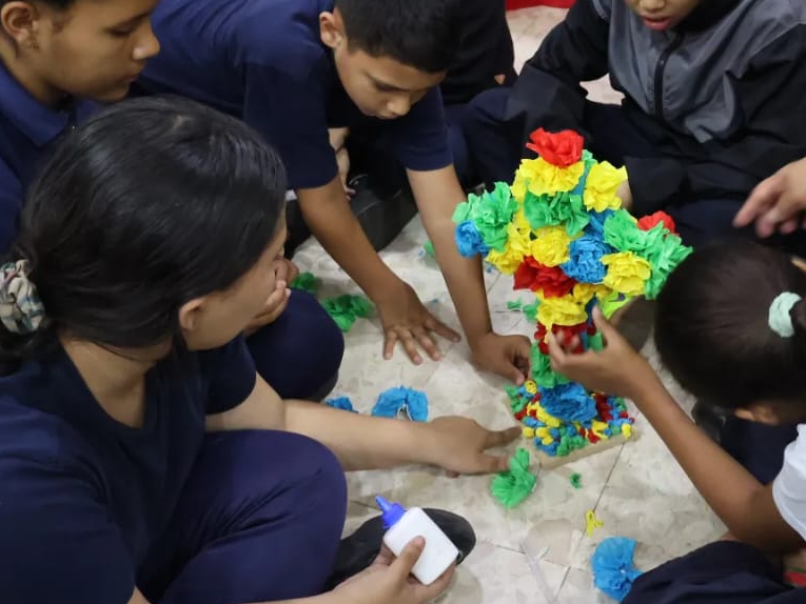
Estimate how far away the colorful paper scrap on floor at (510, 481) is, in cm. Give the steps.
Opposite edges: (529, 452), (493, 497)
Physical span: about 7.9 cm
Span in pixels = sqrt((529 - 493)^2 + (497 - 452)^2) = 58 px
Focal length: about 1000 px
Depth = focal length * physical span / span in pixels = 1000 * 7.9 / 58 = 136.2 cm
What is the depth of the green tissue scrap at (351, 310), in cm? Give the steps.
Opposite edges: (333, 319), (366, 298)
Physical span: about 6.7 cm
Span in pixels = sqrt((366 - 333)^2 + (319 - 298)^2) = 39 px
Depth = focal length * physical span / span in pixels = 1000 * 6.7 / 39 = 171.8 cm
